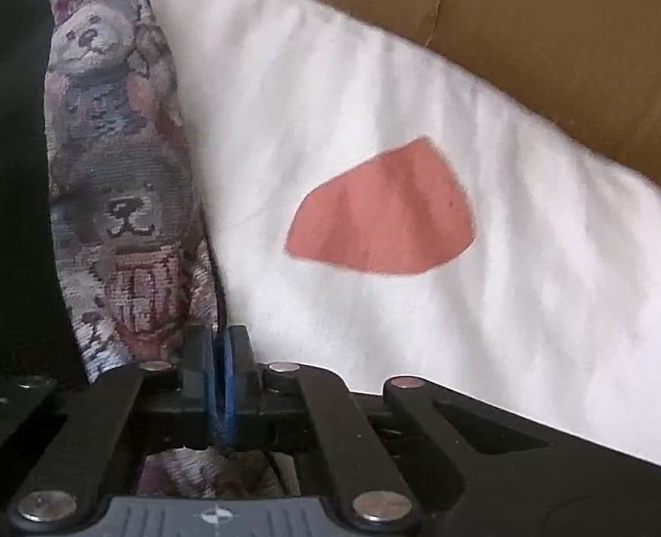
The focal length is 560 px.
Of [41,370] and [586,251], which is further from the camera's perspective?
[586,251]

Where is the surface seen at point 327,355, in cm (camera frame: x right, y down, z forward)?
(-0.1, 2.6, 17.0)

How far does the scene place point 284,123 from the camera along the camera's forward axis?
0.218 meters

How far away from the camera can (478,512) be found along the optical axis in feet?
0.197

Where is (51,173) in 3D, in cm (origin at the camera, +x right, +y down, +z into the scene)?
(-8.7, -2.9, 16.1)

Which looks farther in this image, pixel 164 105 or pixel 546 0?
pixel 546 0

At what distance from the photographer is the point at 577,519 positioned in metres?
0.058

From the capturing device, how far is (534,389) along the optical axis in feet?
0.587

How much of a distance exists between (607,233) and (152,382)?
0.190 metres

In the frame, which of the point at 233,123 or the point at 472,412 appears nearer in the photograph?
the point at 472,412

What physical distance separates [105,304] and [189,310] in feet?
0.079

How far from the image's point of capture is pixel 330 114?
0.224m

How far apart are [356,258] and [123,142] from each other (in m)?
0.085

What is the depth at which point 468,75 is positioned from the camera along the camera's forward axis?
0.852 ft

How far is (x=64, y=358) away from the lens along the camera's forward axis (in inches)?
5.56

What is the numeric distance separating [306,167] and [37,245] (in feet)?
0.327

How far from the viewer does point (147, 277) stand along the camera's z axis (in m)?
0.155

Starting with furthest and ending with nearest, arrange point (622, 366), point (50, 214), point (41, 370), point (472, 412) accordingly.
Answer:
point (622, 366) → point (50, 214) → point (41, 370) → point (472, 412)

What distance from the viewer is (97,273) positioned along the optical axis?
15.3cm

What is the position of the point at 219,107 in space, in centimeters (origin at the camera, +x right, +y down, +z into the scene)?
(-4.3, -6.3, 21.6)

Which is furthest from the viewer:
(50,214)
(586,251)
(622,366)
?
(586,251)

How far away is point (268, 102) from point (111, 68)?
0.067m

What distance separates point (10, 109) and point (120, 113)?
0.042 metres
